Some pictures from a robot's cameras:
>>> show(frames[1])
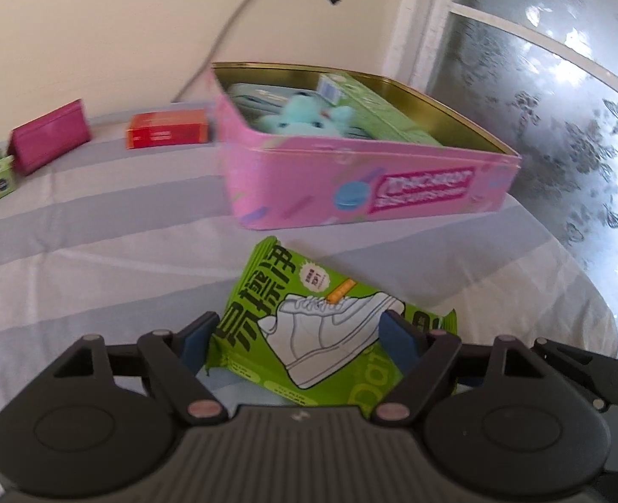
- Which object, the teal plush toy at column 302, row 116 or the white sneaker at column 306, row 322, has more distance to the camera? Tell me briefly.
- The teal plush toy is the more distant one.
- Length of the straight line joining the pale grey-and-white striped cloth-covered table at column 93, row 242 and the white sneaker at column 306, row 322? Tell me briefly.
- Looks like 15.7cm.
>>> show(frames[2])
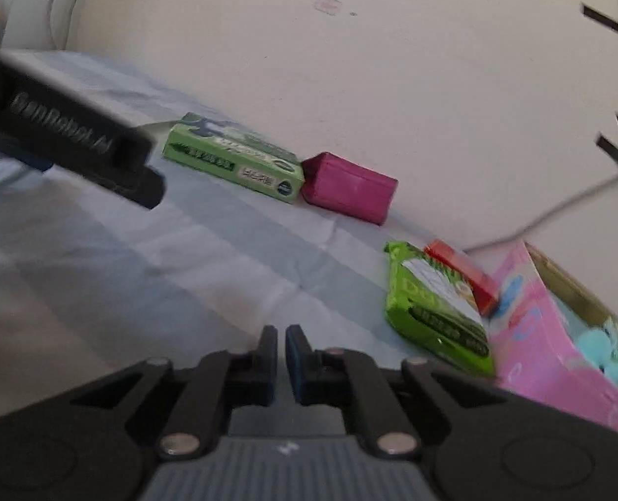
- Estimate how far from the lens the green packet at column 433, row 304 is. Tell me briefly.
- Approximately 22.9cm.
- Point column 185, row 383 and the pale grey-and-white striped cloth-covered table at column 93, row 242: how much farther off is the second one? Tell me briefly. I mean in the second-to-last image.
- Looks like 11.3cm.
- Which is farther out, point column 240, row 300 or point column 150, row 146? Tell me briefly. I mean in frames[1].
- Point column 150, row 146 is further away.
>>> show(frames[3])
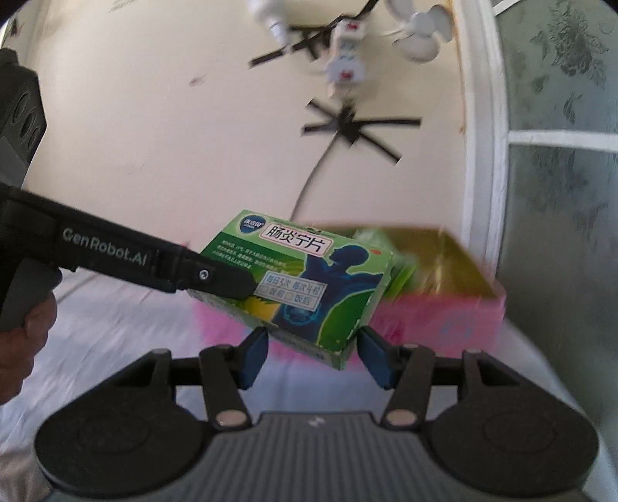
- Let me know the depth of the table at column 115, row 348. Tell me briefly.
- Roughly 29.3cm from the viewpoint.
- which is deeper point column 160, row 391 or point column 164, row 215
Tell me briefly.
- Point column 164, row 215, it's more distant.
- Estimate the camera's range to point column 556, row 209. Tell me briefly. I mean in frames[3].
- It's roughly 32.9cm from the lens.
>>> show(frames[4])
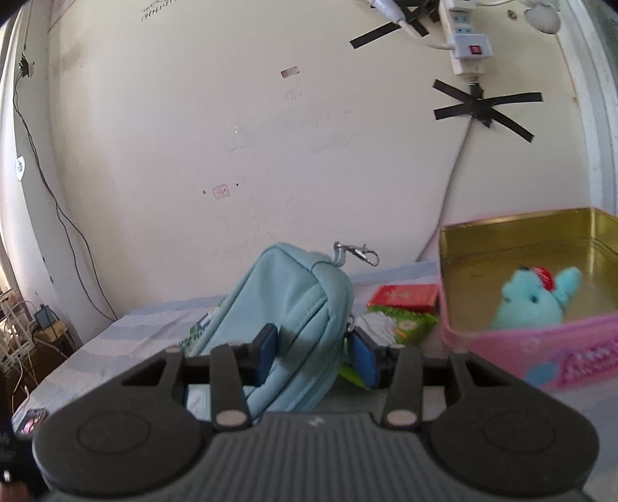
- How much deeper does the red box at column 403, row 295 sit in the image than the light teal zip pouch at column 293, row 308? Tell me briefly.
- Something like 21.4cm.
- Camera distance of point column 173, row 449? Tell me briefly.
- Estimated at 4.3cm.
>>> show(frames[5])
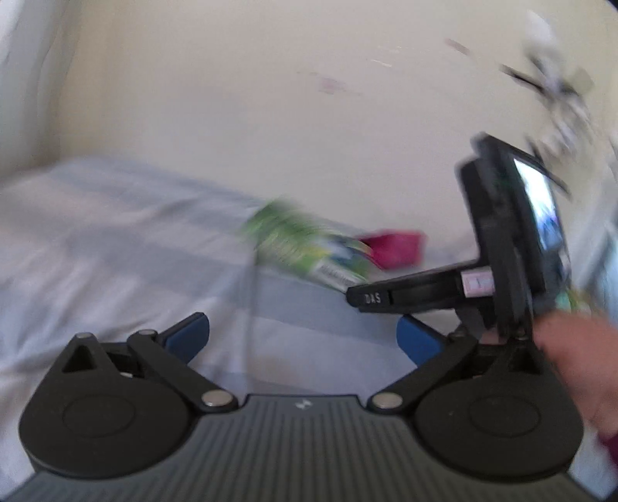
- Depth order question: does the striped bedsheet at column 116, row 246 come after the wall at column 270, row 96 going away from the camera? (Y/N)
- N
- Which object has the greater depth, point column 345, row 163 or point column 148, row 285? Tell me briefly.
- Point column 345, row 163 is further away.
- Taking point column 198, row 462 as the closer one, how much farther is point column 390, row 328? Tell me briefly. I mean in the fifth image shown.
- That's about 22.0cm.
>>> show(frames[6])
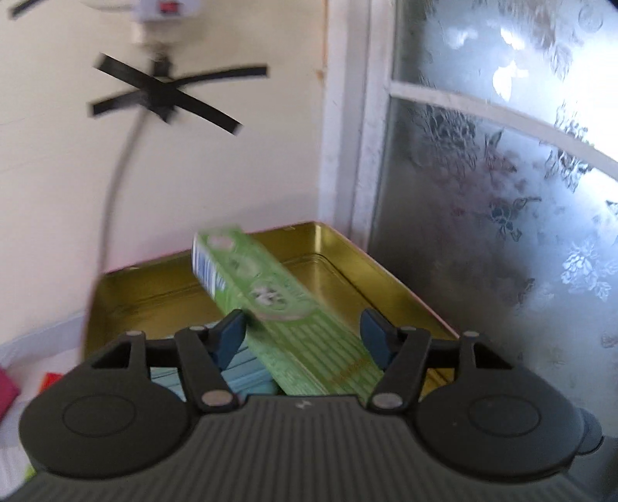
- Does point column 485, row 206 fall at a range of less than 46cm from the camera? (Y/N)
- Y
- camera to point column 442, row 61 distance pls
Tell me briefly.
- Point column 442, row 61 sits about 28.8cm away.
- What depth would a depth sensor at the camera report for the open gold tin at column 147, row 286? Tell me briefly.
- Roughly 30.7cm from the viewpoint.
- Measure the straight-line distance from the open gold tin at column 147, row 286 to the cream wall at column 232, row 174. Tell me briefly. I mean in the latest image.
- Close to 18.8cm.
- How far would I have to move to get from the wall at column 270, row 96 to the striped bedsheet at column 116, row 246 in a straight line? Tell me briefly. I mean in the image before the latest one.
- Approximately 32.6cm.
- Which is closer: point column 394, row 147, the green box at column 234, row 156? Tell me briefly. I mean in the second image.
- The green box at column 234, row 156.
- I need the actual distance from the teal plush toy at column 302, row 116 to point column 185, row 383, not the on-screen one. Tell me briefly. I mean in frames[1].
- My estimate is 22.3cm.
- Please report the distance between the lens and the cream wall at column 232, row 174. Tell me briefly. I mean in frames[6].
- It's roughly 38.0cm from the lens.
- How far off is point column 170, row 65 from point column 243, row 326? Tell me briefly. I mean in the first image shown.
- I get 42.8cm.
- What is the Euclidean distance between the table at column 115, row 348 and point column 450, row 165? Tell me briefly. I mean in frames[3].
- Straight line: 64.8cm.
